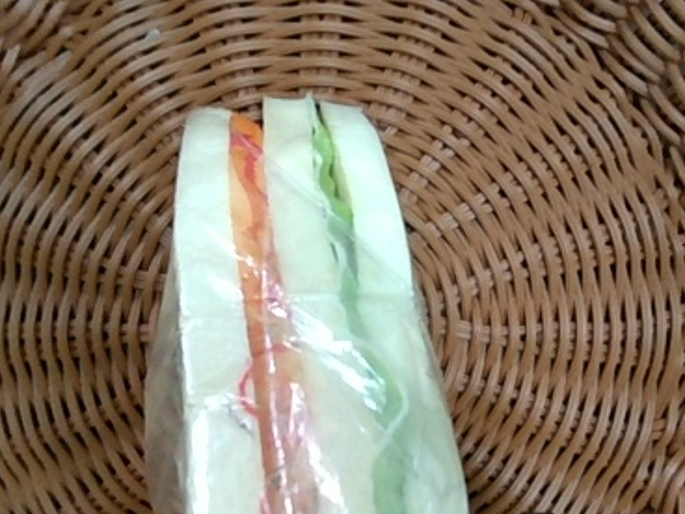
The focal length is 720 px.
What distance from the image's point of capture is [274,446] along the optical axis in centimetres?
12.5

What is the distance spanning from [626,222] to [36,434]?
17.9 centimetres

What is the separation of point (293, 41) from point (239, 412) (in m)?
0.11

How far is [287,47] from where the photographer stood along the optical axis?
200 millimetres

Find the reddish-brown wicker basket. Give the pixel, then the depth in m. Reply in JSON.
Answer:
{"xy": [650, 175], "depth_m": 0.205}

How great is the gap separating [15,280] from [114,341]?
0.03 metres

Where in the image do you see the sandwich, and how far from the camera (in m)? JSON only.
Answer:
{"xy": [306, 421], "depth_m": 0.128}

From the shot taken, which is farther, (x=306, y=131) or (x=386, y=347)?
(x=306, y=131)

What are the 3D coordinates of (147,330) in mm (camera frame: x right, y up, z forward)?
(-54, -20, 201)

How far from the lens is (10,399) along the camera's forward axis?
8.14 inches

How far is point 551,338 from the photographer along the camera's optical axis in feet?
0.67

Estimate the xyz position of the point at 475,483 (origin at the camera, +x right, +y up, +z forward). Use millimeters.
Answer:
(38, -65, 207)

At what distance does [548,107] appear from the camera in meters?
0.20

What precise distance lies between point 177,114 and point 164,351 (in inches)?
2.99

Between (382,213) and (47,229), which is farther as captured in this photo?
(47,229)

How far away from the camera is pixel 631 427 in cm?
20.5

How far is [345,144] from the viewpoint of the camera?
173 millimetres

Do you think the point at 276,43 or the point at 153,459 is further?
the point at 276,43

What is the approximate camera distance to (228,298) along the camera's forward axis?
14.5 cm
